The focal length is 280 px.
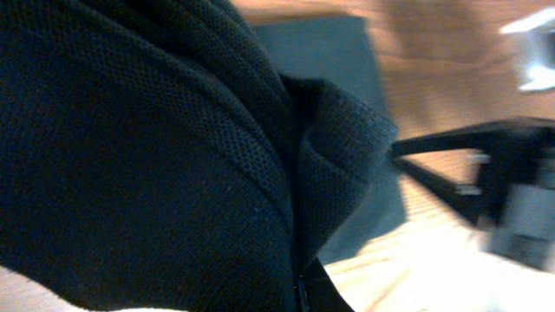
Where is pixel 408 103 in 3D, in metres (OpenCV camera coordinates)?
(0.130, -0.054, 0.283)

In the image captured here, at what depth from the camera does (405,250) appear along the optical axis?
0.283 m

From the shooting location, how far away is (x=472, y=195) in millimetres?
175

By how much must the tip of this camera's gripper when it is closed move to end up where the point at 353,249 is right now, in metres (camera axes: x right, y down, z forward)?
(0.067, 0.050, 0.158)

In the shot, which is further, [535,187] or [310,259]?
[535,187]

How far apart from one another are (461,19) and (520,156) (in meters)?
0.232

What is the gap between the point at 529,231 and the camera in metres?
0.141

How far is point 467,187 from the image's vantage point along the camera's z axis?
18.0 centimetres

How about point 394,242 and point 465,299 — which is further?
point 465,299

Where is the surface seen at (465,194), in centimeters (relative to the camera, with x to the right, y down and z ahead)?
(11.9, 2.4, 17.8)

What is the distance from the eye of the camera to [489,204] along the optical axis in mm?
167

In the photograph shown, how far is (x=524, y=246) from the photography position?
0.144 m

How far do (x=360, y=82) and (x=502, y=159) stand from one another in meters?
0.127

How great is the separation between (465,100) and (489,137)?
0.607 ft

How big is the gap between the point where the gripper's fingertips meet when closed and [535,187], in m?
0.140

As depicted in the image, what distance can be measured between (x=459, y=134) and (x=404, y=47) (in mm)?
140

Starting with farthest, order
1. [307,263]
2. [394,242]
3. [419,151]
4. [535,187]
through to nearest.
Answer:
[394,242], [419,151], [535,187], [307,263]

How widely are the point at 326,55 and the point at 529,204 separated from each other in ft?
0.553

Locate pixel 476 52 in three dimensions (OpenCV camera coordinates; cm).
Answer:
(23.1, -12.2, 32.6)

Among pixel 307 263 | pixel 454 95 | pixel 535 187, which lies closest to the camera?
pixel 307 263

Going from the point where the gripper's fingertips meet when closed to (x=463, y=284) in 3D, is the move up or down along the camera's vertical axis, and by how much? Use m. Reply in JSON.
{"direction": "down", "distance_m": 0.115}

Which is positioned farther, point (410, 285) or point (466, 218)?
point (410, 285)

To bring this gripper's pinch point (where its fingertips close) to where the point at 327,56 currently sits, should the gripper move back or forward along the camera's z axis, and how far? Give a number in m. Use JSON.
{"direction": "forward", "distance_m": 0.141}

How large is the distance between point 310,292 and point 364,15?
263mm

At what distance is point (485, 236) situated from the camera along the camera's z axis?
0.160 metres

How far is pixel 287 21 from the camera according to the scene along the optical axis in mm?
226

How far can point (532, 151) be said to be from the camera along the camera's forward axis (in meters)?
0.155
